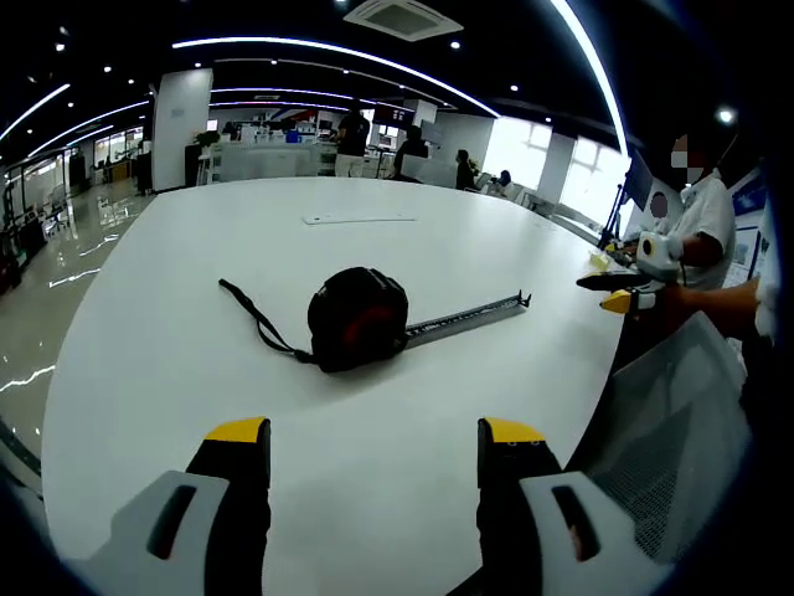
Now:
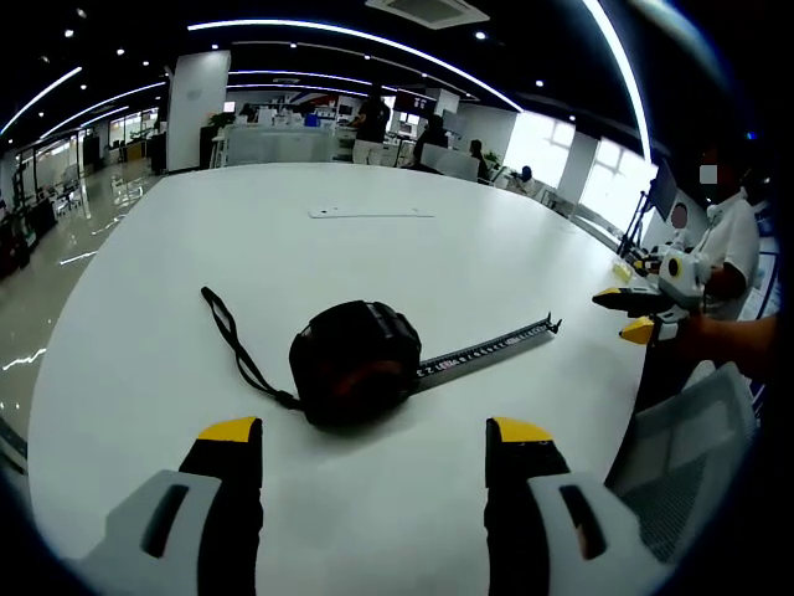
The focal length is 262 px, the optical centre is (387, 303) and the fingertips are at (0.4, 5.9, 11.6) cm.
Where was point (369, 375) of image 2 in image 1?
[370, 321]
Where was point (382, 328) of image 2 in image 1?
[378, 282]
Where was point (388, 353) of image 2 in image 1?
[383, 303]
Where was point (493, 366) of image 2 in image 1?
[471, 331]
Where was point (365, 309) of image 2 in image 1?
[364, 271]
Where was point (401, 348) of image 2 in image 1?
[393, 299]
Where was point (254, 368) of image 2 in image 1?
[275, 331]
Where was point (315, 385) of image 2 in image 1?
[327, 337]
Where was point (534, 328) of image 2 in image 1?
[506, 302]
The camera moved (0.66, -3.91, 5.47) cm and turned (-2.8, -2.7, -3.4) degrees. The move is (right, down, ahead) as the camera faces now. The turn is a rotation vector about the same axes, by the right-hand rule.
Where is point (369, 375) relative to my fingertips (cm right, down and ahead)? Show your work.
Match in image 1: (370, 321)
Lens distortion: small
With the camera's turn undone = (370, 321) rotated by (2.8, 2.7, 3.4) degrees = (382, 307)
Parallax in y = 307 - 375 = -68 px
Pixels from centre = 307 - 303 = 4 px
Depth = (focal length * move down - pixels from centre * move ahead) / parallax = (262 * (-3.91) - 4 * 5.47) / (-68) = (-1024.42 - 21.88) / (-68) = -1046.3 / (-68) = 15.4 cm
Right of the camera ~ -1.1 cm
Down from the camera ~ 4.4 cm
Offset = (right, down, depth) - fingertips = (-1.1, 4.4, 15.4) - (0.4, 5.9, 11.6) = (-1.5, -1.5, 3.8) cm
Would closing now pinch that exact spot? no
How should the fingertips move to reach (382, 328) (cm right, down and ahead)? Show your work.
Match in image 1: (378, 282)
Lens distortion: small
With the camera's turn undone = (378, 282) rotated by (2.8, 2.7, 3.4) degrees = (392, 269)
Parallax in y = 269 - 328 = -59 px
Pixels from centre = 269 - 303 = -34 px
Depth = (focal length * move down - pixels from centre * move ahead) / parallax = (262 * (-3.91) - (-34) * 5.47) / (-59) = (-1024.42 - (-185.98)) / (-59) = -838.44 / (-59) = 14.2 cm
Right of the camera = (x - centre x) * depth / focal length = (382 - 387) * 14.2 / 262 = -0.3 cm
Down from the camera = (y - centre y) * depth / focal length = (328 - 303) * 14.2 / 262 = 1.4 cm
Offset = (right, down, depth) - fingertips = (-0.3, 1.4, 14.2) - (0.4, 5.9, 11.6) = (-0.7, -4.5, 2.6) cm
Would closing now pinch that exact spot? no
